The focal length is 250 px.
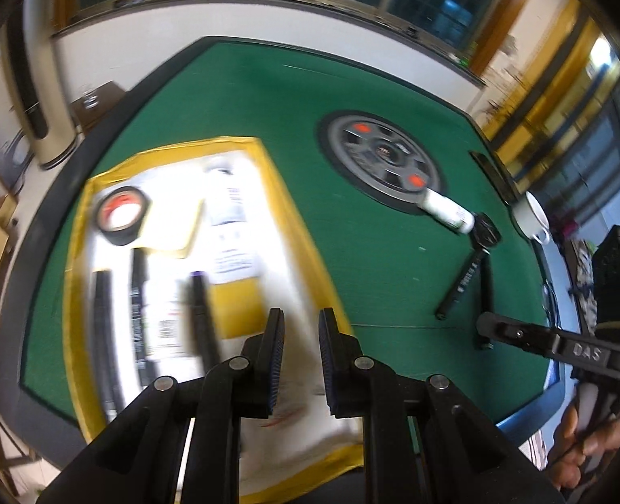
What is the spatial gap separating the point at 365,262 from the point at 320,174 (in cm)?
11.6

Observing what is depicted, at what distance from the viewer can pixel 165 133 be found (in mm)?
251

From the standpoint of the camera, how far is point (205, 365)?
137 mm

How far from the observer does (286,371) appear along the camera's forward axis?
16.2 cm

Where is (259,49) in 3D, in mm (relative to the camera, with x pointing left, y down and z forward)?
(118, -492, 451)

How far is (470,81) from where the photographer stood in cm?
97.9

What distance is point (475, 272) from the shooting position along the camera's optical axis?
0.275 metres

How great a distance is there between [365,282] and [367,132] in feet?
0.831

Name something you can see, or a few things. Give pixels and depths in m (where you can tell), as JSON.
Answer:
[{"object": "yellow-rimmed white tray", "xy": [296, 228], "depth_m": 0.182}, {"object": "white cup", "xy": [533, 216]}, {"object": "yellow jar", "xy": [236, 305], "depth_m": 0.165}, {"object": "black tape roll", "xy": [121, 216], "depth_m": 0.178}]

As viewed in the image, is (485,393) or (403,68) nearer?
(485,393)

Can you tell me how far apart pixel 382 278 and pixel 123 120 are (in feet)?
1.275

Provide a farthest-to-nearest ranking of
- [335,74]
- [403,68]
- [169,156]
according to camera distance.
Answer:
[403,68] > [335,74] > [169,156]

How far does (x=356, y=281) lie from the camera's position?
22.6 cm

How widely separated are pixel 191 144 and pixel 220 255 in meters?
0.114

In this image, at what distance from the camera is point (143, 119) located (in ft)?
0.832

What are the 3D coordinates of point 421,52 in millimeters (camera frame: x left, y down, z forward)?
(-596, -1039, 892)

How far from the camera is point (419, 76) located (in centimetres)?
102.6

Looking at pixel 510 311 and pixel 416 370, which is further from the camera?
pixel 510 311
